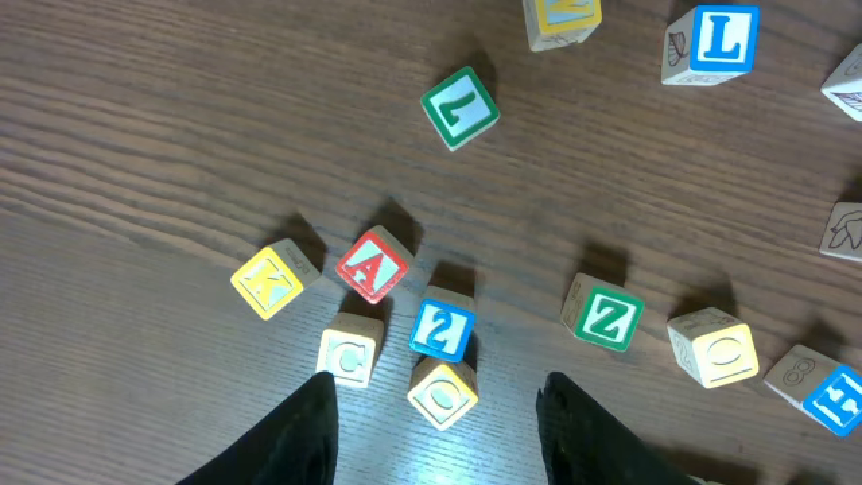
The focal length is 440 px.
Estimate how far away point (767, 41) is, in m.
0.233
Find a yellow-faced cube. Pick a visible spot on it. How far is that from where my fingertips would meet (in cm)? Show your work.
Where the fingertips would meet: at (429, 398), depth ≈ 9.5 cm
Yellow-faced cube: at (710, 336), depth ≈ 22.7 cm
Forward = object depth - fingertip depth = 22.7 - 9.5 = 13.2 cm
Right of the fingertips ≈ 14.5 cm
Down from the fingertips ≈ 1.5 cm
Distance = √(forward² + right² + down²) = √(13.2² + 14.5² + 1.5²) = 19.7 cm
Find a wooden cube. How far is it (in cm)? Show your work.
Location: (352, 338)
Opposite edges: (342, 384), (356, 316)
Span in pixels = √((356 - 342)² + (384 - 316)²) = 69 px
Real span ≈ 3.8 cm
Depth = focal length · real span / span in pixels = 440 · 3.8 / 69 = 24.2 cm
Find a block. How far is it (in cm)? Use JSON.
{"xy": [710, 39], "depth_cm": 20.7}
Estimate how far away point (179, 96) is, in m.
0.251
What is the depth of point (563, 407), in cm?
7.5
